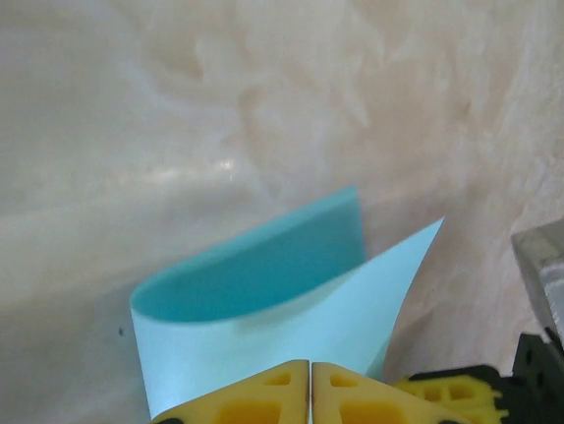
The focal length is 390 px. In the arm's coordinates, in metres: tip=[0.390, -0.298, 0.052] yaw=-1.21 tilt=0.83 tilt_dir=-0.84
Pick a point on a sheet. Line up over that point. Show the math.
Sheet: at (275, 324)
Spot straight below the gripper: (229, 336)
Gap right in the picture ~ 0.017 m
Gap up in the picture ~ -0.001 m
Picture right, in the arm's axes = (cos(yaw), sin(yaw)) = (cos(-1.21), sin(-1.21)) = (0.353, -0.936)
Picture up, in the arm's axes = (-sin(yaw), cos(yaw)) = (0.936, 0.353)
Move = gap right * picture right + gap up * picture up = 0.017 * (0.353, -0.936) + (-0.001) * (0.936, 0.353) = (0.005, -0.016) m
New position = tip + move = (0.390, -0.298) + (0.005, -0.016) = (0.395, -0.314) m
Distance to move = sqrt(0.005**2 + (-0.016)**2) = 0.017 m
Lined up to begin with (within 0.02 m)? 0.017 < 0.02, so yes
